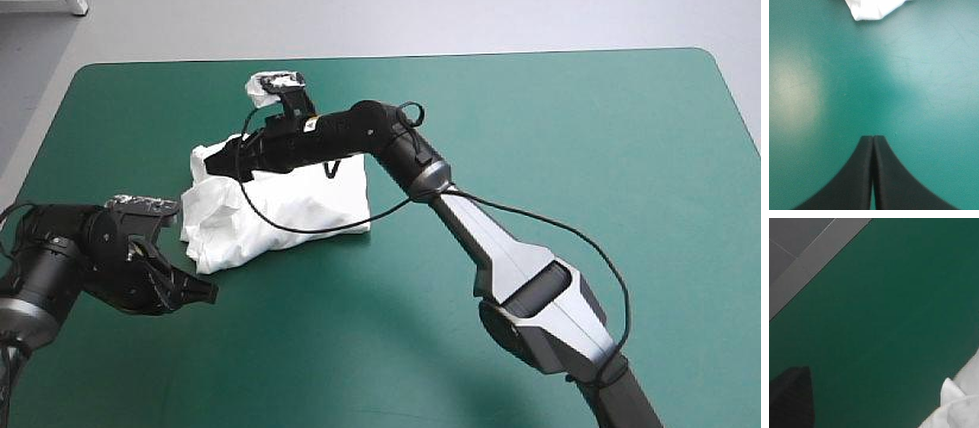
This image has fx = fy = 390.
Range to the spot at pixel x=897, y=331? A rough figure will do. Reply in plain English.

It's about 37 centimetres away.

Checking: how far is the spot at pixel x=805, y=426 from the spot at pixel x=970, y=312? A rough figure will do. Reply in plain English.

Close to 23 centimetres.

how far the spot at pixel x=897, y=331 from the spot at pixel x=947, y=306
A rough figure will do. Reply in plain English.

~6 centimetres

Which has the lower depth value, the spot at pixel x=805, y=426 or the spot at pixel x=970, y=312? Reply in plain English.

Going with the spot at pixel x=805, y=426.

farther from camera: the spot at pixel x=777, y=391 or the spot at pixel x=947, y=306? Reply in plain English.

The spot at pixel x=947, y=306, by depth.

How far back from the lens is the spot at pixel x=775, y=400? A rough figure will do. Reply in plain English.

Depth: 10 centimetres.

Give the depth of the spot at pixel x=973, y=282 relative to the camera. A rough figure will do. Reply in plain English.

Depth: 34 centimetres.

